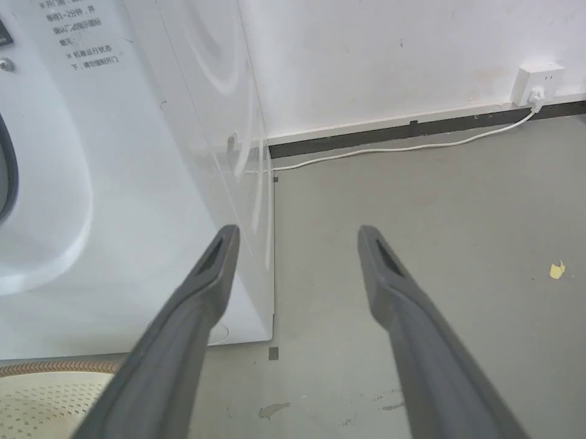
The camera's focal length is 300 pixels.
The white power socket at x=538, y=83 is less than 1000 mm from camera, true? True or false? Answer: true
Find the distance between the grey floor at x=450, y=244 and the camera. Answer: 576 mm
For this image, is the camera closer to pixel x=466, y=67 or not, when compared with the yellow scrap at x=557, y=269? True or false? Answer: false
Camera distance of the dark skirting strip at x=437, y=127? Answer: 777 mm
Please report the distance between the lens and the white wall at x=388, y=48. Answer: 651 mm
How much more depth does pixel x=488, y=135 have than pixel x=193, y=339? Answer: 698 mm
